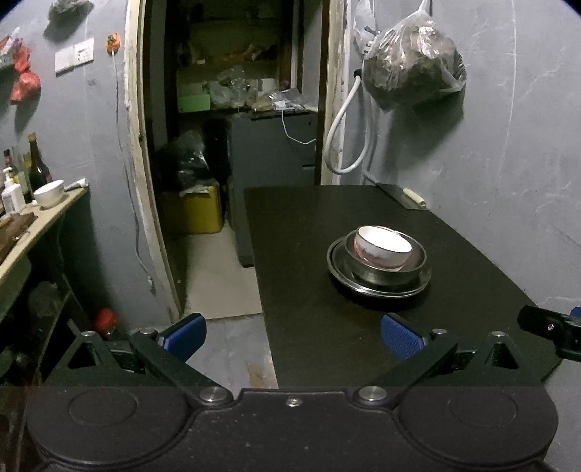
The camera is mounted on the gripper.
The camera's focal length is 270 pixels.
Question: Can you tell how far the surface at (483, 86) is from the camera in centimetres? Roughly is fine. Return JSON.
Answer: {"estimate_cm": 39}

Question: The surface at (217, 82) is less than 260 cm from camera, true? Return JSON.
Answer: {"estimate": true}

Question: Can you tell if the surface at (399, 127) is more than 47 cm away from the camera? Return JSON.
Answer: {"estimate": true}

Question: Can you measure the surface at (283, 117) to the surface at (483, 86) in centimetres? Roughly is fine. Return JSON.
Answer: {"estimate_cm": 97}

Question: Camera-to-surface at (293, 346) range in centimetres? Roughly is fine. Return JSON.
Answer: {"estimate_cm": 30}

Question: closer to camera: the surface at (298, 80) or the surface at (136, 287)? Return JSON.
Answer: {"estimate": "surface at (136, 287)"}

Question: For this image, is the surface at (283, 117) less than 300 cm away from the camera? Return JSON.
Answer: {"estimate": true}

